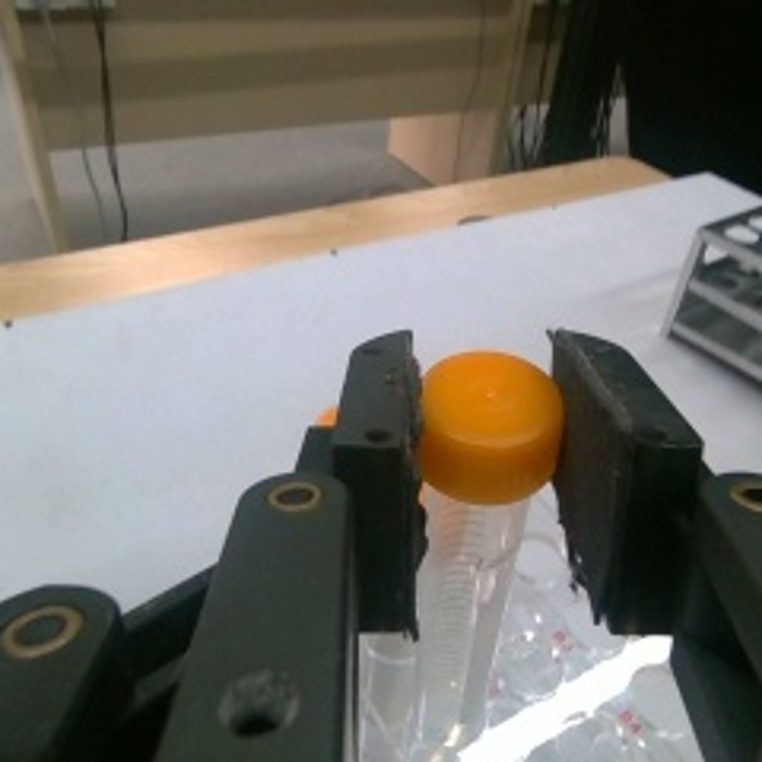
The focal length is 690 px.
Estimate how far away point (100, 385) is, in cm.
34.1
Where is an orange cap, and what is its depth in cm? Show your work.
Pixel: (490, 395)
Edge pixels: (488, 354), (488, 503)
Size in the image = 503 - 354 = 149 px
True size: about 2.2 cm
Depth = focal length * true size / size in the image = 690 * 2.2 / 149 = 10.2 cm
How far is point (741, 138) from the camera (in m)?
1.28
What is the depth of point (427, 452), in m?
0.10
